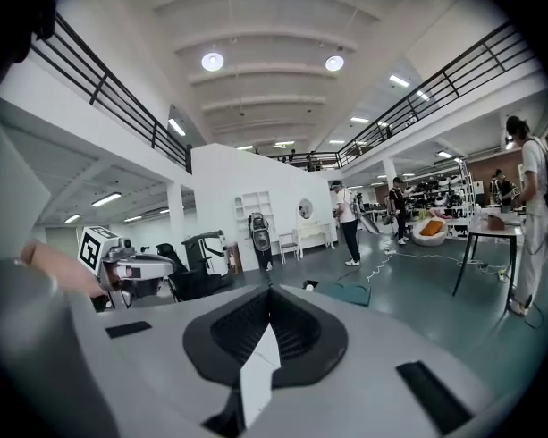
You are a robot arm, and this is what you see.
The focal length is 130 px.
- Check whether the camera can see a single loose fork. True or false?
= False.
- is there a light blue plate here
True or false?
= False.
